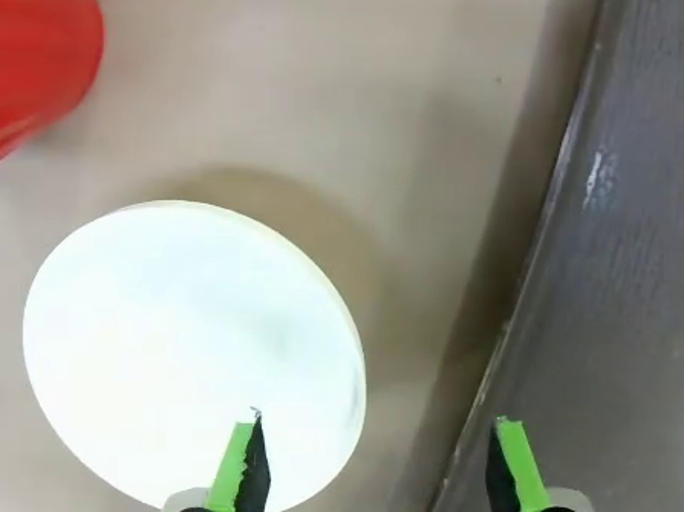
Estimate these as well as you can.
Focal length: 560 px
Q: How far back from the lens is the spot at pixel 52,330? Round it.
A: 16 cm
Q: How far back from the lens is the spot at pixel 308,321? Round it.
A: 15 cm
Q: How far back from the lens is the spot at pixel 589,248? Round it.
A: 19 cm
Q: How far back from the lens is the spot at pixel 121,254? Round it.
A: 15 cm
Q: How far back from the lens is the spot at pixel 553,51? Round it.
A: 17 cm
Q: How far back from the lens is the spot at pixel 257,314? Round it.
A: 16 cm
